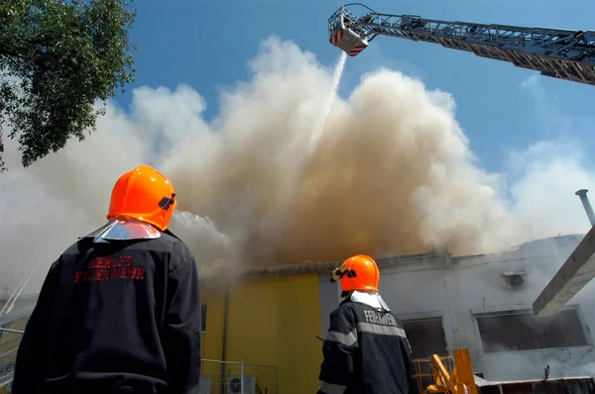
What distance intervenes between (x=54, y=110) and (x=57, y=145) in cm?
73

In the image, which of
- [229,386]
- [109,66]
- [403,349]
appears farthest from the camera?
[229,386]

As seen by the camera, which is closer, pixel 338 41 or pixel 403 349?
pixel 403 349

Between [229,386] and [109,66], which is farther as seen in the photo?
[229,386]

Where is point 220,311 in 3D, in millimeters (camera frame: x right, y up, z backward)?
(-2753, -4103, -14578)

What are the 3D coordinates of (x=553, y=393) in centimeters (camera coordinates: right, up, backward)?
(468, -359, -743)

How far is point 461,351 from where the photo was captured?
694 centimetres

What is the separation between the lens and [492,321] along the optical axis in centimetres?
1189

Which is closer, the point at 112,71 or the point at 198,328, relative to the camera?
the point at 198,328

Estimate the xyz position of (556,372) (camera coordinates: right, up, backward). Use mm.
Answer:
(6860, -4656, -10766)

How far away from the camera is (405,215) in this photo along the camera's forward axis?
1501 centimetres

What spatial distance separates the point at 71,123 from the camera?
8297 millimetres

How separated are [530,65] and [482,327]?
767cm

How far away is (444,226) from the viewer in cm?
1377

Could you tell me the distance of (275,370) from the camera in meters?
13.3

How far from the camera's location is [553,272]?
11703mm

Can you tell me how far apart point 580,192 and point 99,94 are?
43.7ft

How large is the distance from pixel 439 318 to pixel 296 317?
4615 millimetres

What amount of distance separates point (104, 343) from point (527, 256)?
510 inches

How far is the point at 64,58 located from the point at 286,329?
1015 centimetres

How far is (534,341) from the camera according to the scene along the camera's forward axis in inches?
450

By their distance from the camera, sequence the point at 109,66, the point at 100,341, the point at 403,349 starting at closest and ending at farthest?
the point at 100,341 < the point at 403,349 < the point at 109,66

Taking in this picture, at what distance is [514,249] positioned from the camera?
1231 centimetres
